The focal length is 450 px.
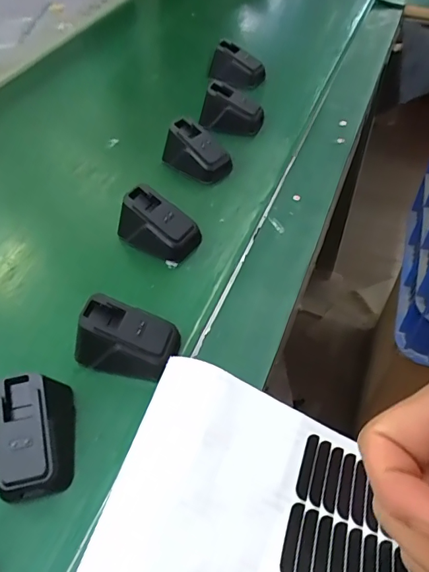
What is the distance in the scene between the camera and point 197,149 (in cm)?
43.9

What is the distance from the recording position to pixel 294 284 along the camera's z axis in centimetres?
36.4

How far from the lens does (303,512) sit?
250 millimetres

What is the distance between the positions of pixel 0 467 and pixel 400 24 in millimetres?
856

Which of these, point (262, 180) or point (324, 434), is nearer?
point (324, 434)

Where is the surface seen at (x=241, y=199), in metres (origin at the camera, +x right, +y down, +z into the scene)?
(0.025, -0.082, 0.423)

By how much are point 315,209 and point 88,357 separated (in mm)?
236

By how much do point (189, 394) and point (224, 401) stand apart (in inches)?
0.83

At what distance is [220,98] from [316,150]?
0.121 meters

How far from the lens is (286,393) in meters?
1.016

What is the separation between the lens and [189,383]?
0.261m

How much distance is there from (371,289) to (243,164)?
0.892 metres

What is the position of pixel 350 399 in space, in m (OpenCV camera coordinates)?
(0.315, 0.264, 1.041)

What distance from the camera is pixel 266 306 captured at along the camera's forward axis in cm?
35.0

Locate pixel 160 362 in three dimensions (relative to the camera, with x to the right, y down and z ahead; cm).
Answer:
(-3.6, 5.1, 29.9)

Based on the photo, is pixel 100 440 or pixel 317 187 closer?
pixel 100 440

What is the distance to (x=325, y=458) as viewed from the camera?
0.270 metres

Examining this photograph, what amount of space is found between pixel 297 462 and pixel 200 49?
56.2 cm

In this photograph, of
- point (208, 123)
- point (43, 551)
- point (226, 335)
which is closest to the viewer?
point (43, 551)

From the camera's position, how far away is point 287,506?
0.816 ft

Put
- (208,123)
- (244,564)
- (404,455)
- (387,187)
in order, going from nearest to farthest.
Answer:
1. (404,455)
2. (244,564)
3. (208,123)
4. (387,187)

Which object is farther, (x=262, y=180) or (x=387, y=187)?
(x=387, y=187)

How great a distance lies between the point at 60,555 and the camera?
24.6 centimetres
